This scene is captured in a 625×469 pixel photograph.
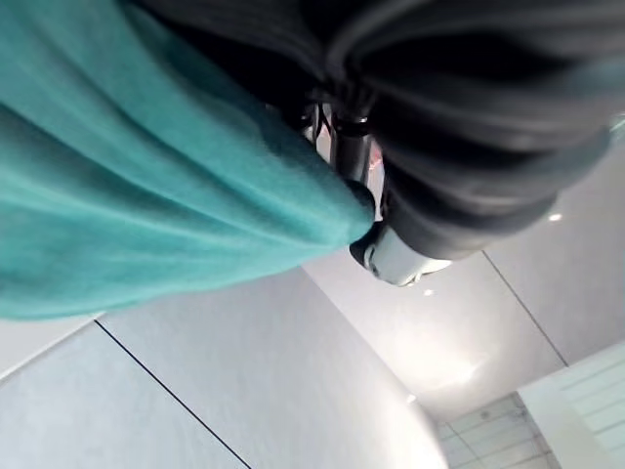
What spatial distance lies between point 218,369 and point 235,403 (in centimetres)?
8.7

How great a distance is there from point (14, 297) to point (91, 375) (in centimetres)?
64.5

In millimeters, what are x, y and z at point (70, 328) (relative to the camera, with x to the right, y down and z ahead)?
(-445, 154, 528)

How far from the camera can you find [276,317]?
40.42 inches

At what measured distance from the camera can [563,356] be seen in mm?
1369

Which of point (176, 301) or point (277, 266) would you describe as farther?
point (176, 301)

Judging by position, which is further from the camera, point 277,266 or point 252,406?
point 252,406

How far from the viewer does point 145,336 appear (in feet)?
2.092

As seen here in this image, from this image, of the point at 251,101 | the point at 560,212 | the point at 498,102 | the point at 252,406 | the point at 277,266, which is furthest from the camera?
the point at 560,212

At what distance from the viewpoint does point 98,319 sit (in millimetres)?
590

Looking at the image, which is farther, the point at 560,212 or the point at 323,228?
the point at 560,212

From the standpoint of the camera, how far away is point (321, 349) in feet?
3.608

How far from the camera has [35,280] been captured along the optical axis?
0.210 feet

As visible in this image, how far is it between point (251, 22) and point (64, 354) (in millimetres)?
720

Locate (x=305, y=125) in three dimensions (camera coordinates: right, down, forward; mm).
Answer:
(-5, -37, 93)

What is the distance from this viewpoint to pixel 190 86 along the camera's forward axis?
0.053 metres

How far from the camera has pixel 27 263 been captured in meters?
0.062

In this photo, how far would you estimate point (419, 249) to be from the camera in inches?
3.23

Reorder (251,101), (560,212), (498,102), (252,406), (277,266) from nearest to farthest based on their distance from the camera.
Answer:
(498,102), (251,101), (277,266), (252,406), (560,212)

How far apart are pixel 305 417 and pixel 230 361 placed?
26.9 cm

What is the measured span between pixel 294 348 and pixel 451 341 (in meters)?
0.820

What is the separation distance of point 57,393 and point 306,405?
579mm

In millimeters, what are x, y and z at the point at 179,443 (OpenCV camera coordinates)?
(-272, 388, 572)
